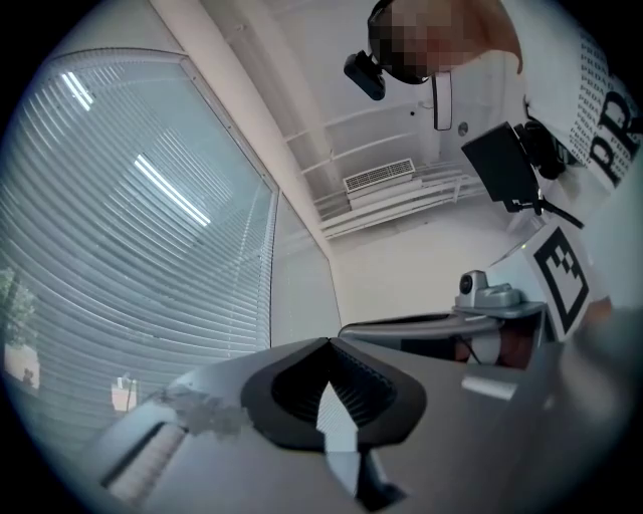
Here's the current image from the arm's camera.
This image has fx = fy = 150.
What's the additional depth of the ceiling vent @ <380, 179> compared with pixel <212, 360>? 1.52 m
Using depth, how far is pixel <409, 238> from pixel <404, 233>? 0.12 m
